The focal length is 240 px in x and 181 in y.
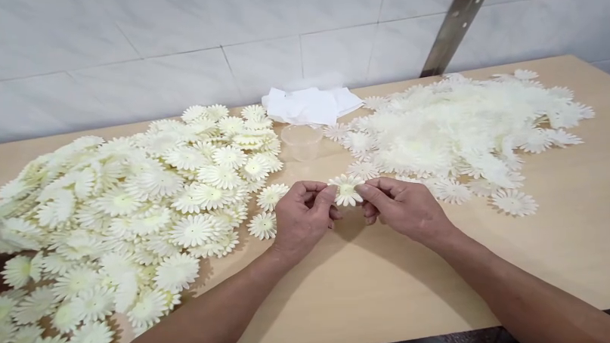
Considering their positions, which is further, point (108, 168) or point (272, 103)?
point (272, 103)

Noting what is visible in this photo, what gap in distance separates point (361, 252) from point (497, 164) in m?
0.296

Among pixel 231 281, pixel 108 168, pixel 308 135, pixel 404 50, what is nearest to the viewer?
pixel 231 281

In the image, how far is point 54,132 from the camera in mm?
552

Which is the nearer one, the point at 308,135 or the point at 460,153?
the point at 460,153

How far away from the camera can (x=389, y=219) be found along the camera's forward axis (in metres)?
0.289

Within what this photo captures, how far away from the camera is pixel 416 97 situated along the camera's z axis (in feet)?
1.638

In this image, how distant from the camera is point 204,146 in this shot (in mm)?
408

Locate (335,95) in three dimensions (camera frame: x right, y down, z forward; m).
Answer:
(0.066, -0.226, 0.562)

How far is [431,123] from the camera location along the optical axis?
1.312 feet

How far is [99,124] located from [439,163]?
73.3 centimetres

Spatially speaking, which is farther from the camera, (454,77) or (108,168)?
(454,77)

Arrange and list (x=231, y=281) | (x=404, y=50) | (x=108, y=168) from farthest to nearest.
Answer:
1. (x=404, y=50)
2. (x=108, y=168)
3. (x=231, y=281)

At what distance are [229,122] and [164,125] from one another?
13.6cm

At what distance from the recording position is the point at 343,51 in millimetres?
524

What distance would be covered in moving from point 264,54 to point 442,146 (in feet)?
1.328

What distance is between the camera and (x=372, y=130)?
0.468 meters

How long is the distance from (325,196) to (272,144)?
0.206 m

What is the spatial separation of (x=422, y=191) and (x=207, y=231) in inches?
11.58

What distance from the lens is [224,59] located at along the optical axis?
19.12 inches

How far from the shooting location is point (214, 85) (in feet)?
1.733

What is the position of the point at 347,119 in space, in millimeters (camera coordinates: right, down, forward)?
(88, -144, 522)

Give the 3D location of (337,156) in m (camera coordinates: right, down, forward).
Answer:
(0.059, -0.034, 0.450)
